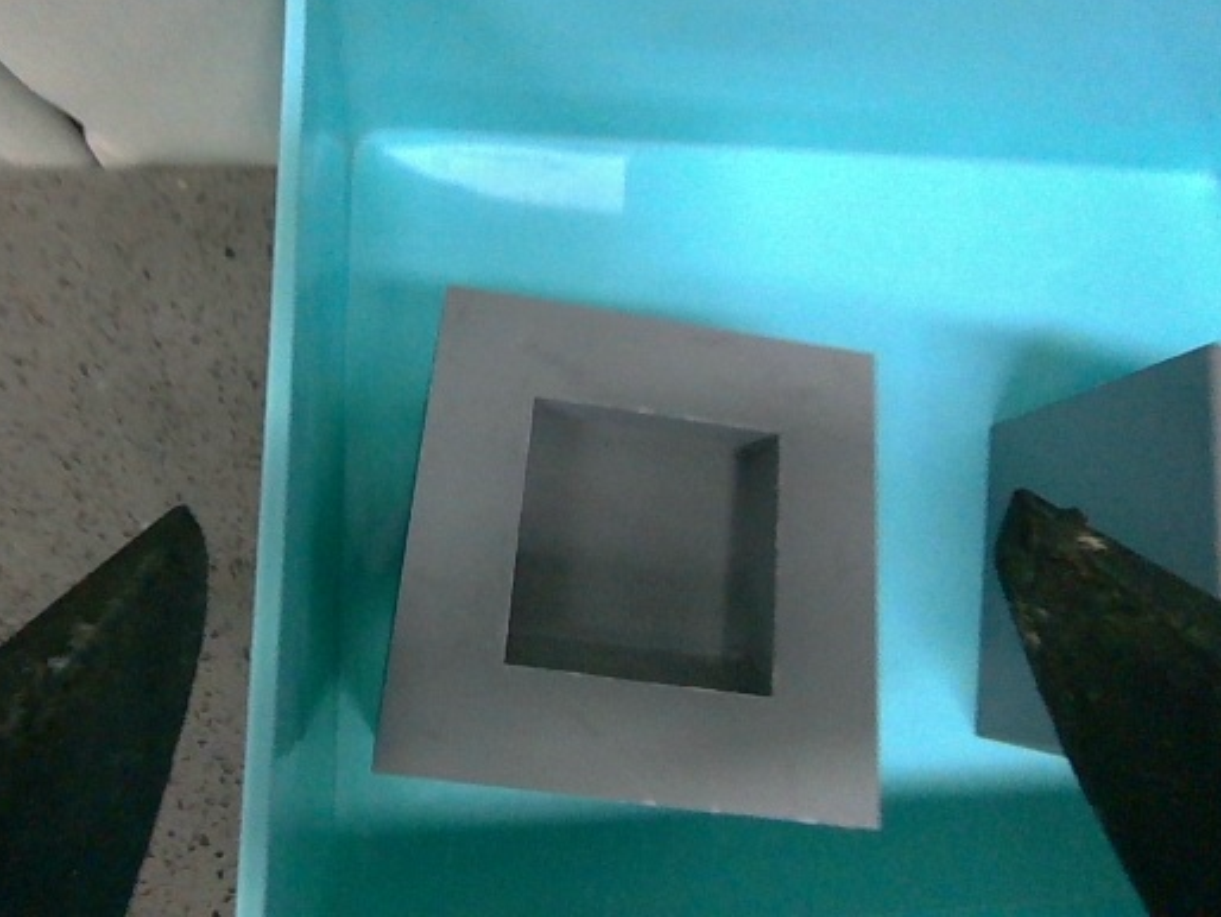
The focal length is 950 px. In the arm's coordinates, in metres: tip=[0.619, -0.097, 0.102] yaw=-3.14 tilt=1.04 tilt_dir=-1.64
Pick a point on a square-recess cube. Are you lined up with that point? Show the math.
Square-recess cube: at (637, 621)
Where the gripper would land if it went straight down: (505, 669)
Gap right in the image ≈ 0.025 m
Gap up in the image ≈ 0.011 m
Image right, in the arm's axes = (cos(yaw), sin(yaw)) = (cos(-3.14), sin(-3.14)) = (-1.000, -0.002)
Image up, in the arm's axes = (-sin(yaw), cos(yaw)) = (0.002, -1.000)
Move = gap right × image right + gap up × image up = 0.025 × (-1.000, -0.002) + 0.011 × (0.002, -1.000) = (-0.025, -0.011) m
Goal = tip + move = (0.619, -0.097) + (-0.025, -0.011) = (0.594, -0.108) m
Length of the move = √((-0.025)² + (-0.011)²) = 0.027 m
Lined up (within 0.02 m)? 0.027 ≥ 0.02, so no
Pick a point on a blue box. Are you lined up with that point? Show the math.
Blue box: at (939, 134)
Where the gripper would land if it went straight down: (505, 669)
Gap right in the image ≈ 0.138 m
Gap up in the image ≈ 0.173 m
Image right, in the arm's axes = (cos(yaw), sin(yaw)) = (cos(-3.14), sin(-3.14)) = (-1.000, -0.002)
Image up, in the arm's axes = (-sin(yaw), cos(yaw)) = (0.002, -1.000)
Move = gap right × image right + gap up × image up = 0.138 × (-1.000, -0.002) + 0.173 × (0.002, -1.000) = (-0.138, -0.173) m
Goal = tip + move = (0.619, -0.097) + (-0.138, -0.173) = (0.481, -0.270) m
Length of the move = √((-0.138)² + (-0.173)²) = 0.221 m
Lined up (within 0.02 m)? 0.221 ≥ 0.02, so no
